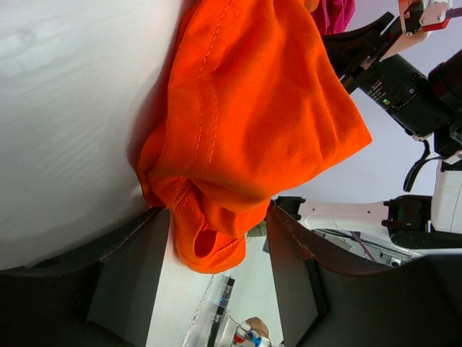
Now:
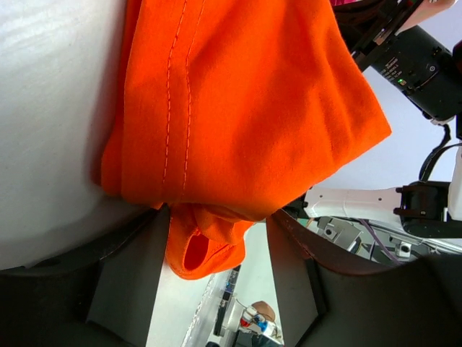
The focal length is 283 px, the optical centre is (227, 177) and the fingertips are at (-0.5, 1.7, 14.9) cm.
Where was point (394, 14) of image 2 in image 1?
[378, 44]
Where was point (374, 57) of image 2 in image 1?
[361, 80]
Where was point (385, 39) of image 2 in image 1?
[371, 64]
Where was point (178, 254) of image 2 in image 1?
[190, 242]
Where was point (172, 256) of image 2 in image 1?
[183, 244]
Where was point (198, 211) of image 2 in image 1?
[206, 201]
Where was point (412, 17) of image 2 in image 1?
[393, 47]
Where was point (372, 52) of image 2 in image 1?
[359, 75]
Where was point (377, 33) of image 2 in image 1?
[363, 59]
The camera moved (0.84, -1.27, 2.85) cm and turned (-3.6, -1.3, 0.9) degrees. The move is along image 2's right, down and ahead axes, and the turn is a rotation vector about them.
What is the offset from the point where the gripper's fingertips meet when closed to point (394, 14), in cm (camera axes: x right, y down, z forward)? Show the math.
Same point in image 1: (378, 44)
Lens distortion: small
With the camera's turn undone = (378, 44) rotated by (3.6, 1.3, -0.9) degrees = (389, 17)
Shift in x = 389 - 394 = -5 px, too small to triangulate
Depth by eye ≈ 26.8 cm
Right of the camera ≈ 16.0 cm
Down from the camera ≈ -15.7 cm
From the fingertips = (right, down, depth) - fingertips = (16.0, -15.7, 26.8) - (-0.5, 1.7, 14.9) = (16.5, -17.4, 11.9) cm
Would the fingertips close on that exact spot? no
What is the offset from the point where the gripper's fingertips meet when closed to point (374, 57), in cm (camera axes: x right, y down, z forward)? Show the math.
Same point in image 1: (361, 80)
Lens distortion: small
With the camera's turn undone = (361, 80) rotated by (3.6, 1.3, -0.9) degrees = (371, 56)
Shift in x = 371 - 374 = -3 px, too small to triangulate
Depth by eye ≈ 29.8 cm
Right of the camera ≈ 15.6 cm
Down from the camera ≈ -12.8 cm
From the fingertips = (right, down, depth) - fingertips = (15.6, -12.8, 29.8) - (-0.5, 1.7, 14.9) = (16.1, -14.5, 14.9) cm
Would the fingertips close on that exact spot? no
